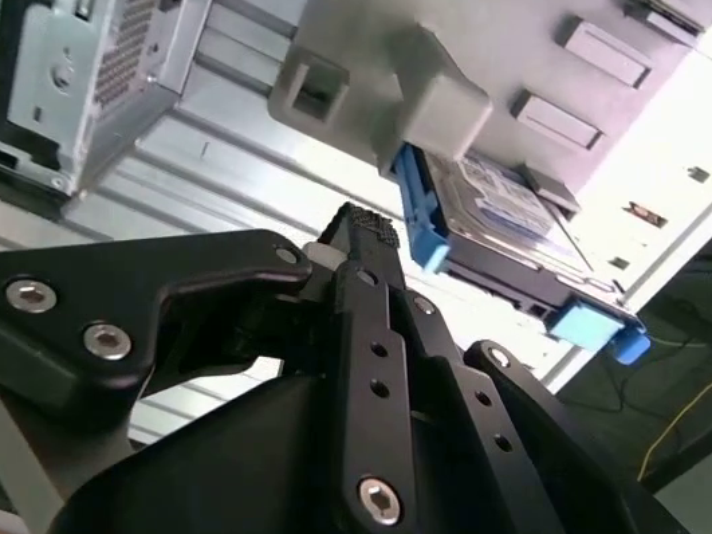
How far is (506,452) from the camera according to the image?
0.083 metres

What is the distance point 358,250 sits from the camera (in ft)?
0.453

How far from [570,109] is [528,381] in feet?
0.906

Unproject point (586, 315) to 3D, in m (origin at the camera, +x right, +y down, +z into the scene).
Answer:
(0.102, 0.022, 0.240)

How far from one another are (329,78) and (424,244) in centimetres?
14.8

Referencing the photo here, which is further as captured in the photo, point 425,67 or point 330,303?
point 425,67

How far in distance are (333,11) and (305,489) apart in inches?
11.92

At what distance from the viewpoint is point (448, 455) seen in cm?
8.7

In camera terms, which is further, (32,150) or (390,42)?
(390,42)

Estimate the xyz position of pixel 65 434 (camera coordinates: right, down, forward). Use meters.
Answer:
(-0.038, 0.022, 0.066)

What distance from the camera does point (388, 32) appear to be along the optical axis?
1.044 feet

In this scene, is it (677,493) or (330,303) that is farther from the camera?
(677,493)

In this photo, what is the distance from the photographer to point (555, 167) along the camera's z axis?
1.188 feet

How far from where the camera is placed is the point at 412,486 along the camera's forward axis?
68mm

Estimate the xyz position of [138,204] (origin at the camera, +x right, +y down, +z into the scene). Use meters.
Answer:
(-0.161, -0.046, 0.385)

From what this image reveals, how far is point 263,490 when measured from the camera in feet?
0.217

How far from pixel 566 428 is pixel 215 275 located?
2.86 inches

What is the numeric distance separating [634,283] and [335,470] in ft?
1.386

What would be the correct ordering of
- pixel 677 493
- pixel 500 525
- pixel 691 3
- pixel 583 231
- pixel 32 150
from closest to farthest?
1. pixel 500 525
2. pixel 32 150
3. pixel 691 3
4. pixel 583 231
5. pixel 677 493

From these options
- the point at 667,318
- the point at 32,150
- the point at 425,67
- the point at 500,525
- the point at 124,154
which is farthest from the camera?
the point at 667,318

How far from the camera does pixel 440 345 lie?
114 millimetres

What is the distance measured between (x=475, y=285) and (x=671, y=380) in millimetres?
1585

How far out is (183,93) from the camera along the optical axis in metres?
0.343
